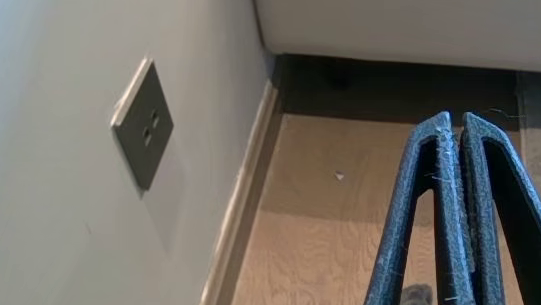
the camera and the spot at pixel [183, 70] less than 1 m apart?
yep

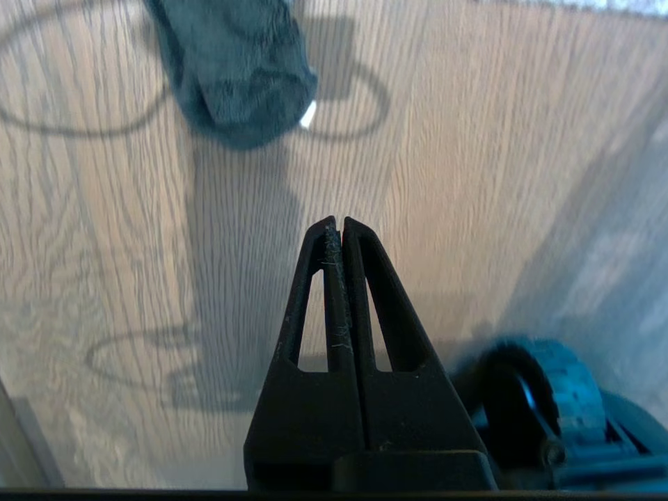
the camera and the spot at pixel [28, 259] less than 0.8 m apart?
yep

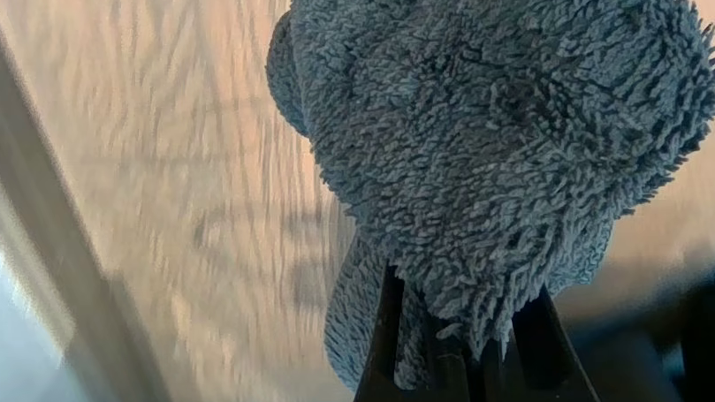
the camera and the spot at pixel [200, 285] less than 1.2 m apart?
yep

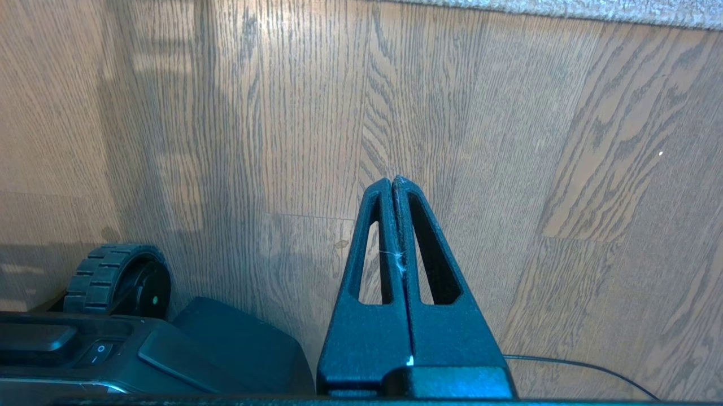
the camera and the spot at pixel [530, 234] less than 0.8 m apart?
yep

